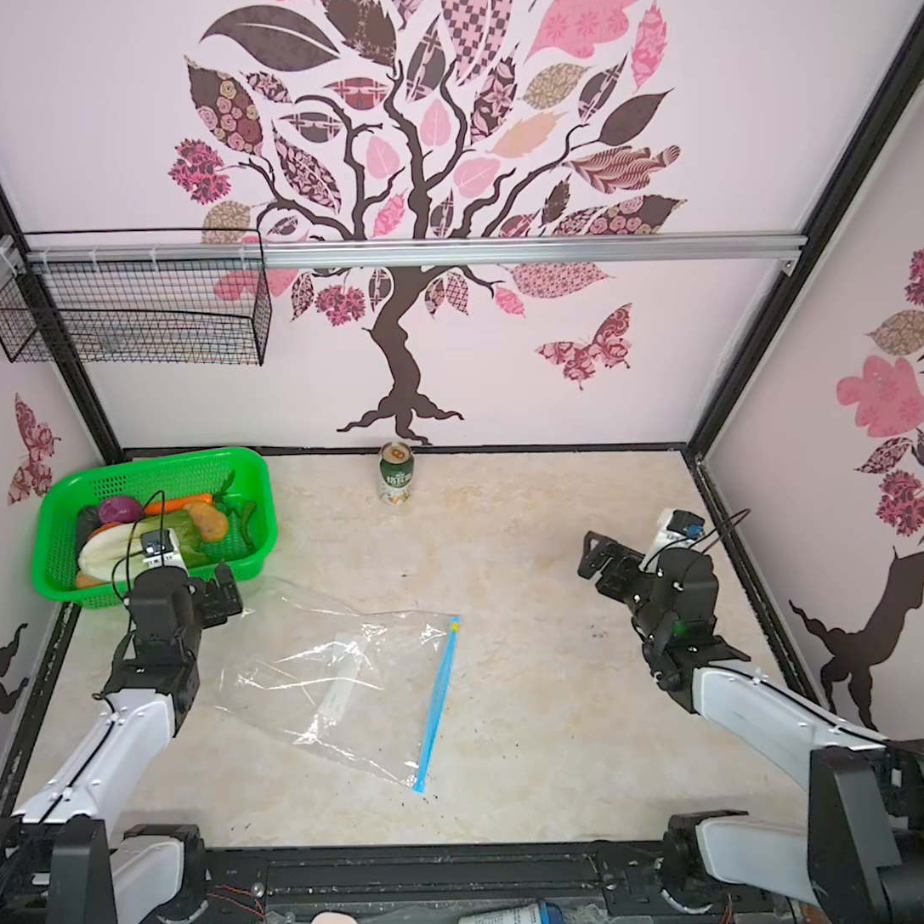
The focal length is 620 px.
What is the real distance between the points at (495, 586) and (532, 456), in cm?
32.4
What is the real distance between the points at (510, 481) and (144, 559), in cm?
70.7
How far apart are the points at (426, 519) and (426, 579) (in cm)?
12.9
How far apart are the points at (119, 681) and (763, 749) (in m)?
0.612
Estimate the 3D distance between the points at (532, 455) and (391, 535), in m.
0.351
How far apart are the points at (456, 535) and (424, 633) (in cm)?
22.2
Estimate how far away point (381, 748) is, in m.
0.869
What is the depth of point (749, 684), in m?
0.582
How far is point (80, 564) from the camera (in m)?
0.948
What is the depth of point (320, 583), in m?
1.050
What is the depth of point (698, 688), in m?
0.631
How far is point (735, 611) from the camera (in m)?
1.003
